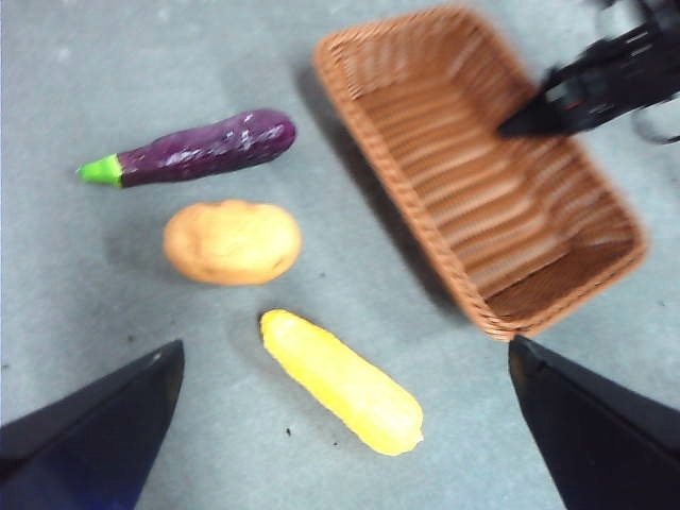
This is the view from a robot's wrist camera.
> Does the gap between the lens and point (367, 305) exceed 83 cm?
No
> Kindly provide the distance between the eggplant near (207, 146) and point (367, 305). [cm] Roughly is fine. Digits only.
18
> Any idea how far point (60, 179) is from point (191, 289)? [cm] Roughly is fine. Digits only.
13
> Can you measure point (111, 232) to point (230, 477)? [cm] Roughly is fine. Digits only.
20
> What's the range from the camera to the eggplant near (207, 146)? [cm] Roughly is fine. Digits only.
38
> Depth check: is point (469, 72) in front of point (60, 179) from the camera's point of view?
No
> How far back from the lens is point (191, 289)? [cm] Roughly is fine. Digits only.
36
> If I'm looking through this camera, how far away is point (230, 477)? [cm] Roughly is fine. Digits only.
31
